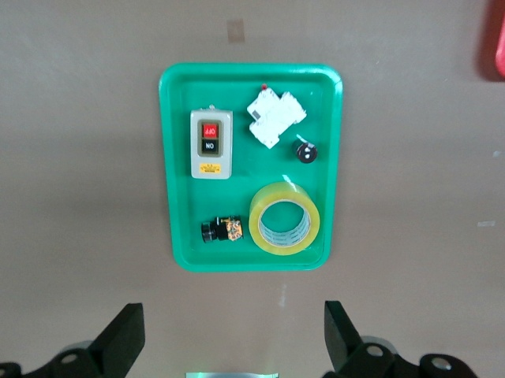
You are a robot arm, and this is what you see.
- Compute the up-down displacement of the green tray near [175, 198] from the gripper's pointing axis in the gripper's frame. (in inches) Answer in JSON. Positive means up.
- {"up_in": 1.0}
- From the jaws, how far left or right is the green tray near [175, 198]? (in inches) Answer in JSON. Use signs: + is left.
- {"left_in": 4.5}
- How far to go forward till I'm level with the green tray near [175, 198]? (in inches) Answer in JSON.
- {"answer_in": 12.6}
